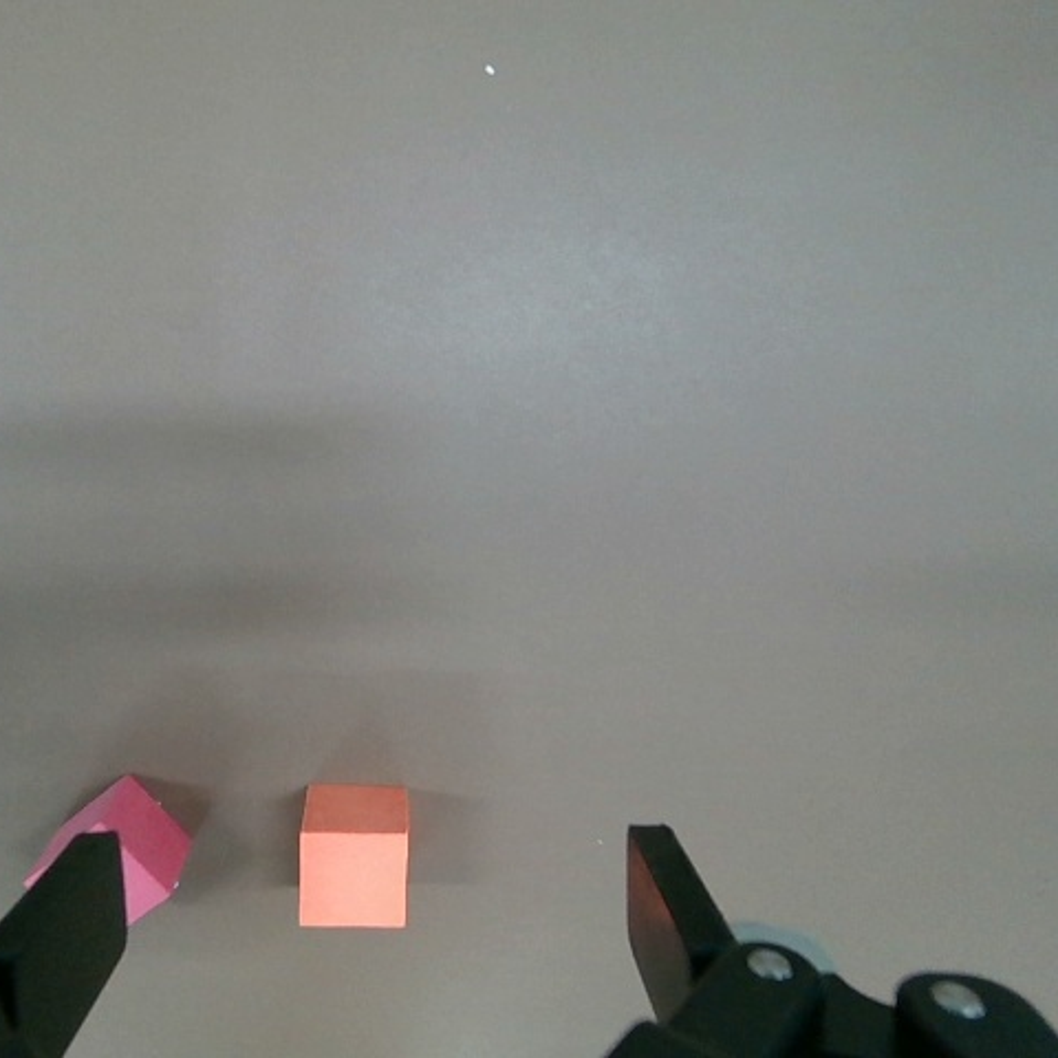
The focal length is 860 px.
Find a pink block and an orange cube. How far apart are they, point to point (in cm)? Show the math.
Pink block: pixel (155, 847), depth ≈ 50.1 cm
Orange cube: pixel (355, 825), depth ≈ 49.2 cm
Gap in the image plane ≈ 12.0 cm
Depth gap = 50.1 − 49.2 = 0.9 cm
Distance = √(gap in the image plane² + depth gap²) = √(12.0² + 0.9²) = 12.0 cm
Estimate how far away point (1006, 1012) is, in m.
0.093
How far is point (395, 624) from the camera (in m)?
0.517
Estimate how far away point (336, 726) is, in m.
0.528
